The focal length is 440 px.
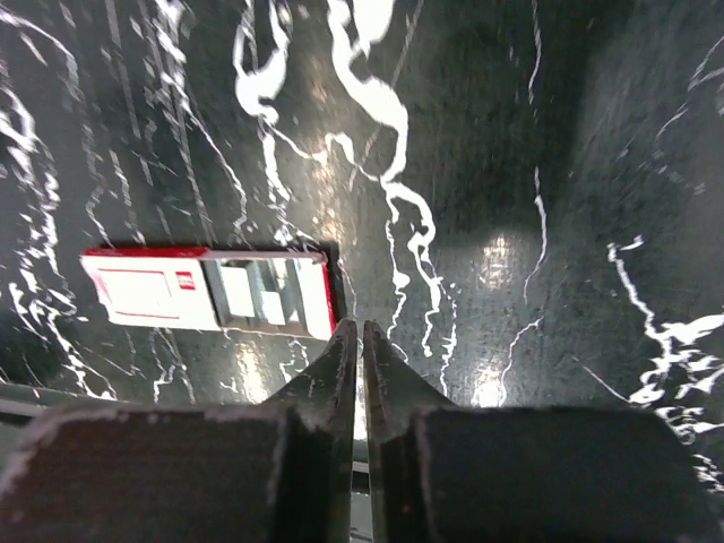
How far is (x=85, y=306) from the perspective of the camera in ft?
0.81

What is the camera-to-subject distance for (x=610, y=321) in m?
0.17

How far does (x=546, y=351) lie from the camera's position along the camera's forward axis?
18.5cm

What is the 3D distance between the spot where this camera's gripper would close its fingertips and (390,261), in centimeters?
4.5

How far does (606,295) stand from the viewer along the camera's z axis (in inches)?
6.58

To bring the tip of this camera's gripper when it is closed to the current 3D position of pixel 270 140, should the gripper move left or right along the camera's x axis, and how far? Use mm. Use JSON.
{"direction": "left", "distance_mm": 35}

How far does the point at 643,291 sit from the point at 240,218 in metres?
0.16

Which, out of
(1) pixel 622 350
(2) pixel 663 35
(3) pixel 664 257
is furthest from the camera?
(1) pixel 622 350

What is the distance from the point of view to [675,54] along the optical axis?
0.13 metres

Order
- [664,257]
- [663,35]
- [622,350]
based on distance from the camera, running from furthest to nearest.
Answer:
[622,350], [664,257], [663,35]

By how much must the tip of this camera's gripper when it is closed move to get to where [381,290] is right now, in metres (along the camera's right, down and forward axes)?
(0.008, -0.013, 0.042)

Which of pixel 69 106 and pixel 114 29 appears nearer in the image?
pixel 114 29

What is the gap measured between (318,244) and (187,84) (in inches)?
3.16

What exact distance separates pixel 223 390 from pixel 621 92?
0.23m

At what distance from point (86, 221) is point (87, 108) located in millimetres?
57

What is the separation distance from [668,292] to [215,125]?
183mm

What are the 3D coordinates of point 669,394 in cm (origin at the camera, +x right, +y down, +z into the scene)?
(12.5, 4.9, 18.1)

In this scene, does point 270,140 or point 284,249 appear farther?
point 284,249

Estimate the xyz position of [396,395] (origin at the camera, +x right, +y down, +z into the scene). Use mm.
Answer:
(6, 23, 87)

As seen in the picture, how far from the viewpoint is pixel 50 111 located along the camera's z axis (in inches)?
7.52

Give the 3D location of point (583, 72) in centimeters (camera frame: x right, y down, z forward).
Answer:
(6.7, -6.3, 13.5)

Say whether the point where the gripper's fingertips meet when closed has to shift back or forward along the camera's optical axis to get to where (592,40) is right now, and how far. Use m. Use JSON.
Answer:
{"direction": "back", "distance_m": 0.018}

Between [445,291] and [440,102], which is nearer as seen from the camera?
[440,102]

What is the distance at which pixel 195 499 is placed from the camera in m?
0.04

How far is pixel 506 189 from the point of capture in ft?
0.52

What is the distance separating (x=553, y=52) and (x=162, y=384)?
25.7 centimetres

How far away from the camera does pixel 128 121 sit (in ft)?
0.60
